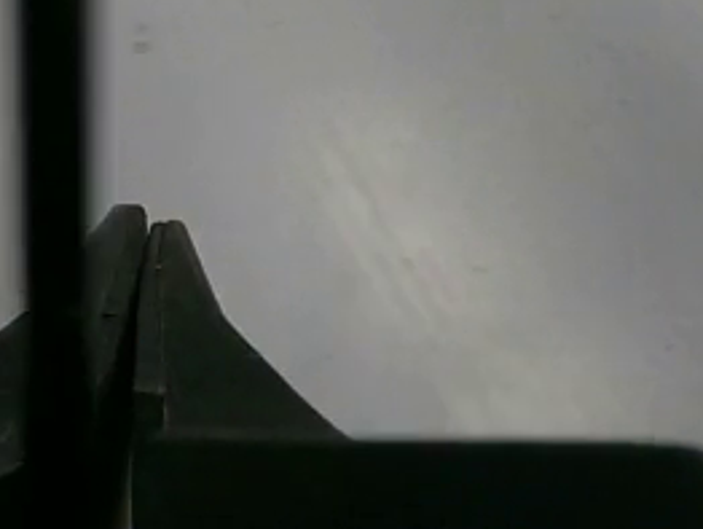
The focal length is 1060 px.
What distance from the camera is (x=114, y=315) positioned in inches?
4.08

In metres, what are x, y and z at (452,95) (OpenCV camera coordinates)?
(0.021, -0.036, 0.229)

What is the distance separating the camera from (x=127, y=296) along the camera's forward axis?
0.360 feet

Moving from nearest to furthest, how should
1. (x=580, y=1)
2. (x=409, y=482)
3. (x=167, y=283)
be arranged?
(x=409, y=482) → (x=167, y=283) → (x=580, y=1)

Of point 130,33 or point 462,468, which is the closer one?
point 462,468

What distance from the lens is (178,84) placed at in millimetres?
242

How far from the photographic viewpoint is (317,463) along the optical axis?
34mm

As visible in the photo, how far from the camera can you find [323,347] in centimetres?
21.6

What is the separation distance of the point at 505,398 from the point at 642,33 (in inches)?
3.21

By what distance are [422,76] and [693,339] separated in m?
0.075

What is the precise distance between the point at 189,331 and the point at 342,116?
0.451 ft

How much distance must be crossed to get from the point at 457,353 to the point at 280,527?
7.07 inches

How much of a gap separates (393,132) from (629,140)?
0.047m

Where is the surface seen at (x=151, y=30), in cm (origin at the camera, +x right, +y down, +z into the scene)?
(-4.8, -5.6, 24.8)

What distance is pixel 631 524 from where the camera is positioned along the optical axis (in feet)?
0.114

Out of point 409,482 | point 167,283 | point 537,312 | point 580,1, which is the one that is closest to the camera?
point 409,482

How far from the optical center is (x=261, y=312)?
22.0 centimetres

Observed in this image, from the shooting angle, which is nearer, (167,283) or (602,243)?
(167,283)

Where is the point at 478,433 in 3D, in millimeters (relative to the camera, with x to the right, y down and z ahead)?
(22, 30, 206)

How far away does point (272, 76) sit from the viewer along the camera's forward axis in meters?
0.238

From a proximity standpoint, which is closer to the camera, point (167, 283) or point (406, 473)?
point (406, 473)

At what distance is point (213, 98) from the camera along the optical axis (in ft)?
0.783

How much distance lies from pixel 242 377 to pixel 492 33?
15.8cm
